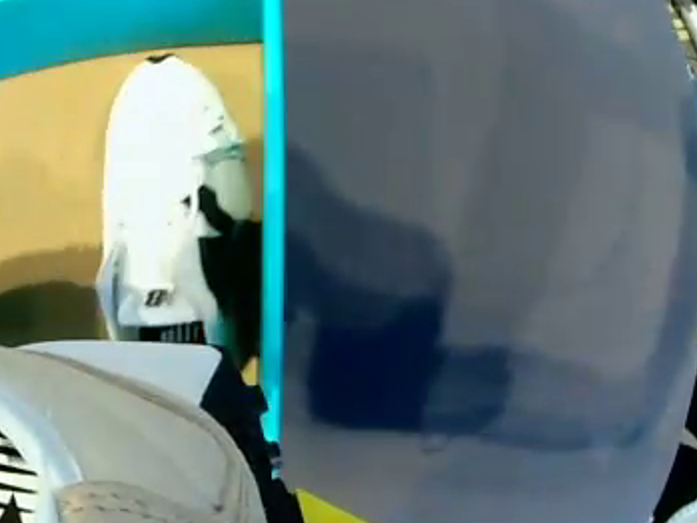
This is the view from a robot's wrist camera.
Q1. Please compare the point at (200, 322) and the point at (478, 320) and say which is nearer to the camera. Tell me briefly.
A1. The point at (200, 322).

Q2. Please compare the point at (332, 228) and the point at (614, 308) and say which is nearer to the camera. Tell me briefly.
A2. The point at (332, 228).

Q3. What's the z-distance of the point at (410, 200) from the camera? Tell me briefly.
A3. Its depth is about 377 millimetres.

Q4. Now find how far the point at (332, 228) is from the point at (614, 308). Tell me briefly.
A4. 350 millimetres

Q5. how far away is the point at (496, 436) from the camera in this shot
Tell me briefly.
A5. Maybe 407 millimetres.

Q6. What's the distance to the point at (484, 22) from the camera position? Tell me briefly.
A6. Roughly 389 millimetres from the viewpoint.

